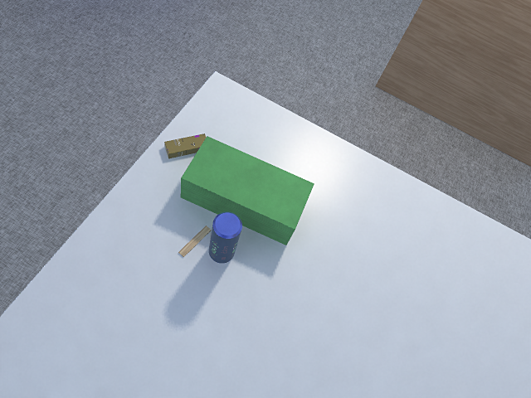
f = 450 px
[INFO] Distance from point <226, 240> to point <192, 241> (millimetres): 137 millimeters
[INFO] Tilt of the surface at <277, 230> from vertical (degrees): 0 deg
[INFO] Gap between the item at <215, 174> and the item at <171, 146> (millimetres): 16 millimeters
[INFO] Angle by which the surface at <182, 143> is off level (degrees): 0 deg
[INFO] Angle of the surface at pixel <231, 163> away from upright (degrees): 90 deg
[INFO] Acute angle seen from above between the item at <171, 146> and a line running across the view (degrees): 21 deg
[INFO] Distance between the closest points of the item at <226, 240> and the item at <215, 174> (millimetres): 46 millimeters
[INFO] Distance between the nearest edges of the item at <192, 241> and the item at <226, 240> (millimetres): 21 millimeters
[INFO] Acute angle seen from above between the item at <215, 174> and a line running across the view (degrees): 22 deg
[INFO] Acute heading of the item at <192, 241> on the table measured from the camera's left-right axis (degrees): 51 deg
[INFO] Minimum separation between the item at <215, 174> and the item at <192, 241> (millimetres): 35 millimeters
